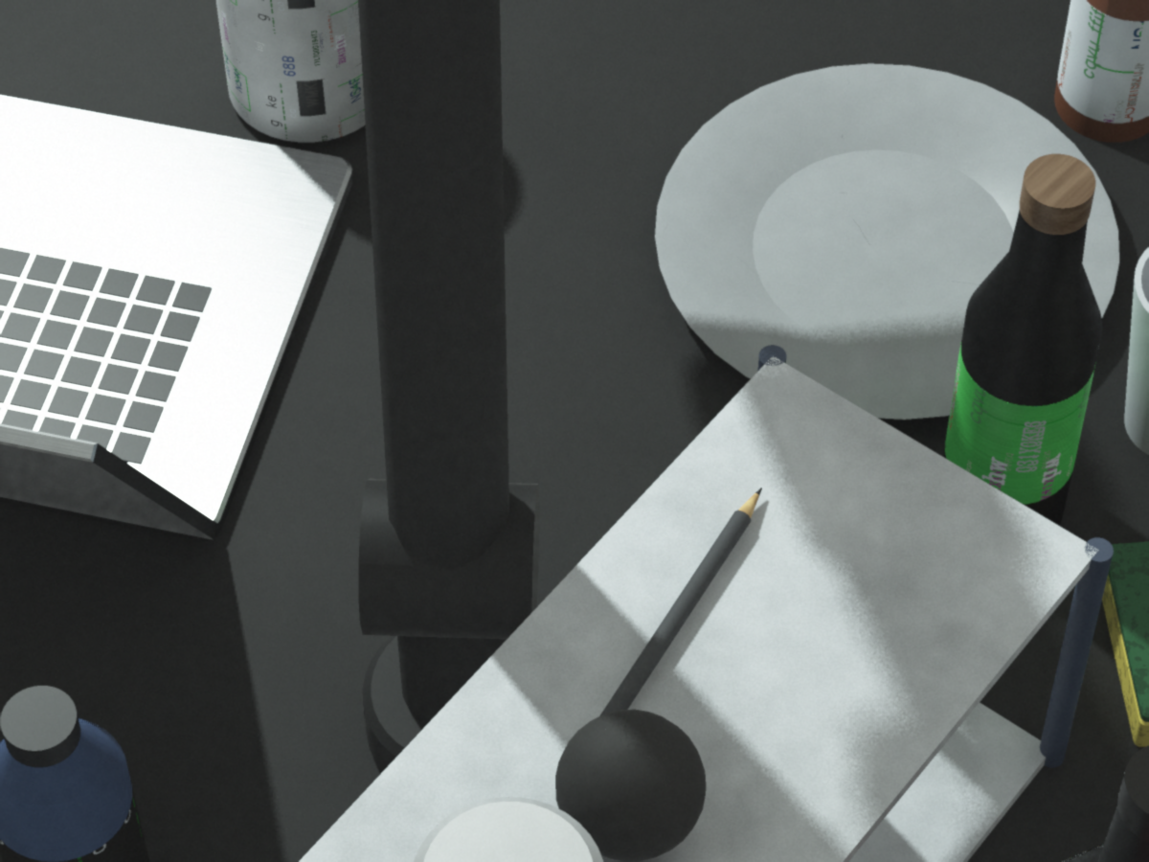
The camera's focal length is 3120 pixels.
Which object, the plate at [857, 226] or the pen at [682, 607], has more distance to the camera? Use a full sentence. Comparing the plate at [857, 226] with the pen at [682, 607], the object at greater depth is the plate.
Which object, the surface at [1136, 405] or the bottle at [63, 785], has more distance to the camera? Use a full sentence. Comparing the surface at [1136, 405] with the bottle at [63, 785], the object at greater depth is the surface at [1136, 405].
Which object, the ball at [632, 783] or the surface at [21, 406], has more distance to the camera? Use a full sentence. Comparing the ball at [632, 783] with the surface at [21, 406], the object at greater depth is the surface at [21, 406].
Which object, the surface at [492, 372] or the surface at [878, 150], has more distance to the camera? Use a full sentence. Comparing the surface at [492, 372] with the surface at [878, 150], the object at greater depth is the surface at [878, 150].
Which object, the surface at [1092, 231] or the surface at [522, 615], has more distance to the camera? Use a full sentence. Comparing the surface at [1092, 231] with the surface at [522, 615], the object at greater depth is the surface at [1092, 231].
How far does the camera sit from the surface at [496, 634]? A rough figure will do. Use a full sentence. From the viewpoint of this photo, the surface at [496, 634] is 1.3 m away.
